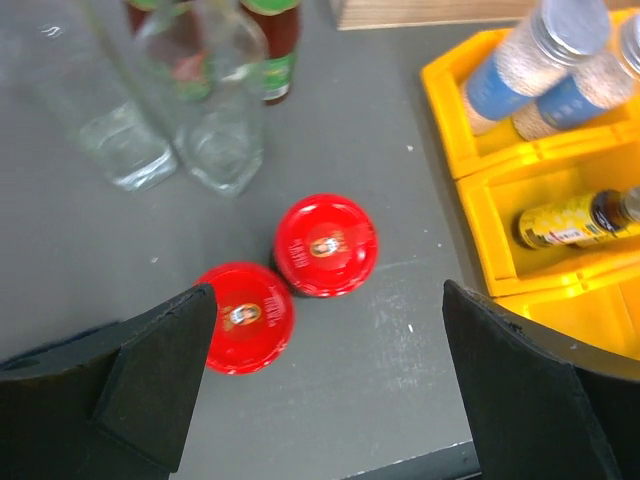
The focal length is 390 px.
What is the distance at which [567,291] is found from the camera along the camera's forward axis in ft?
1.099

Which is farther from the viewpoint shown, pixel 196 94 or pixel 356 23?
pixel 356 23

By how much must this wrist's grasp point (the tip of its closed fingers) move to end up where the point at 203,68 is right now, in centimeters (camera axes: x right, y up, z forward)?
(-6.2, 10.6, 4.6)

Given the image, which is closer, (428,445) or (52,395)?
(52,395)

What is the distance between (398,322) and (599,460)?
32.3 cm

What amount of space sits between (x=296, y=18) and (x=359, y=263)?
19.2 cm

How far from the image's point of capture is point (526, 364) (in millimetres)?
84

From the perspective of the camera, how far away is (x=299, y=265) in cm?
23.9

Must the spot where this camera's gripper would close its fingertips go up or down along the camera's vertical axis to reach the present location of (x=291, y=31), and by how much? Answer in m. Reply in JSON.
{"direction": "up", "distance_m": 0.180}

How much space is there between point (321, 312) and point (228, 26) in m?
0.259

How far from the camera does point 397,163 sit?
409mm

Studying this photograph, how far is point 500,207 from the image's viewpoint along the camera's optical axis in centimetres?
41.8

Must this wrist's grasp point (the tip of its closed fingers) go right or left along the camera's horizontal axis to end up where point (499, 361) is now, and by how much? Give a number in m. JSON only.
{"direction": "right", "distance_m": 0.043}

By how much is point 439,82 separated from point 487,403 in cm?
35.6

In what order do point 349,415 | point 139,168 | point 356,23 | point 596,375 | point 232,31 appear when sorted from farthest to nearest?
point 356,23 > point 349,415 > point 139,168 > point 232,31 > point 596,375

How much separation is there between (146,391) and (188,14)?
6.06 inches

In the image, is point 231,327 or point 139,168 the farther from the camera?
point 139,168

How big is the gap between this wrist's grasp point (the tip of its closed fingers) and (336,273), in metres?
0.093

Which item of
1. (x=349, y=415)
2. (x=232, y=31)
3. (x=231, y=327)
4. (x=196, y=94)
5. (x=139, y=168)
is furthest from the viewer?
(x=349, y=415)

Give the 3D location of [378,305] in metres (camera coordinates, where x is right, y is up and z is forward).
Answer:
(0.052, -0.063, 0.383)

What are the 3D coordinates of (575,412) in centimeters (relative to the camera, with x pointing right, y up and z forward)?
(4.4, -3.0, 6.7)

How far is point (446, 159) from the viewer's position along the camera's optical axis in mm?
419

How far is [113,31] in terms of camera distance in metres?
0.378

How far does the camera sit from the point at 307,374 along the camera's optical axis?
0.361m

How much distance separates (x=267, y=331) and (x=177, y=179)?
206 mm

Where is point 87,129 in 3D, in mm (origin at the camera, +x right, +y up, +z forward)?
(-221, 103, 359)

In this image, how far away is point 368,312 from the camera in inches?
14.95
